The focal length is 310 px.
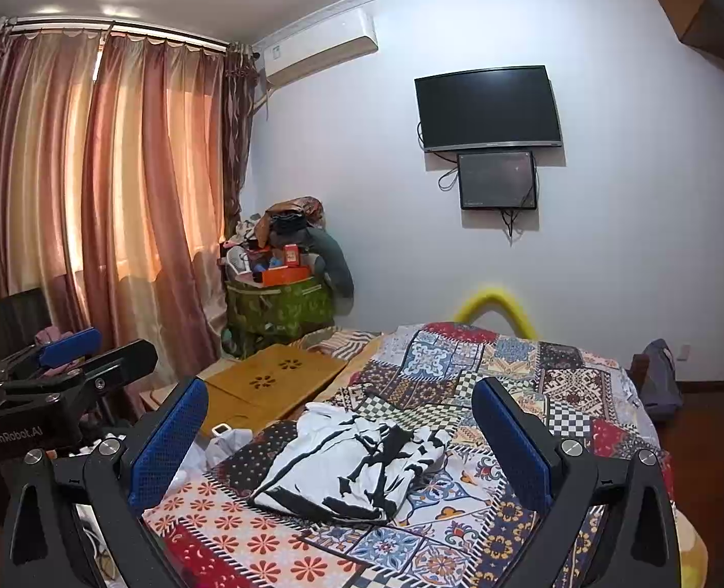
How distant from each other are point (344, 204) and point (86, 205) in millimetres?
1536

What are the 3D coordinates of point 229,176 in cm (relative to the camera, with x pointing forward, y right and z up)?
(197.9, -92.3, 83.6)

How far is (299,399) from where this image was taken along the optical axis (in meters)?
0.814

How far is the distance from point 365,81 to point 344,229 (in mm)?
964

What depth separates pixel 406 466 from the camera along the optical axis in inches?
15.24

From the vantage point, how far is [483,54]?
1.237m

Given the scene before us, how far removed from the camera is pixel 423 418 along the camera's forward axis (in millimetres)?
616

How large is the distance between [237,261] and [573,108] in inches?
85.73

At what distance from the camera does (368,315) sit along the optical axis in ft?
6.546

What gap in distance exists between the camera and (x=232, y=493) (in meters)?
0.399

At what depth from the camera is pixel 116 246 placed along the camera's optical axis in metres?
1.274

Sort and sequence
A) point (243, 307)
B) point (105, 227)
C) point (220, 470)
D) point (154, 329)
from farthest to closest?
point (243, 307)
point (154, 329)
point (105, 227)
point (220, 470)

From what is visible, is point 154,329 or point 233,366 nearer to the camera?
point 233,366

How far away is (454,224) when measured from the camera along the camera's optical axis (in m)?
1.604

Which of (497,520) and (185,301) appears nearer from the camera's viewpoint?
(497,520)

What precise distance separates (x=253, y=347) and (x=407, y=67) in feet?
6.660

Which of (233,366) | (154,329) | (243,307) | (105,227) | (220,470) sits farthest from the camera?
(243,307)

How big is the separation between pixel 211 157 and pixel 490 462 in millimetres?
2234

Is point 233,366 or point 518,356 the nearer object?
point 518,356

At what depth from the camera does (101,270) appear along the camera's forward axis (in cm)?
121.5

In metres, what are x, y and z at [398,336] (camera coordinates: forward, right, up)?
(0.998, 0.116, -0.135)

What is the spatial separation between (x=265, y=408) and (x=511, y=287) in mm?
1334

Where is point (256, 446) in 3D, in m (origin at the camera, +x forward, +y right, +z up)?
(0.516, -0.193, -0.288)
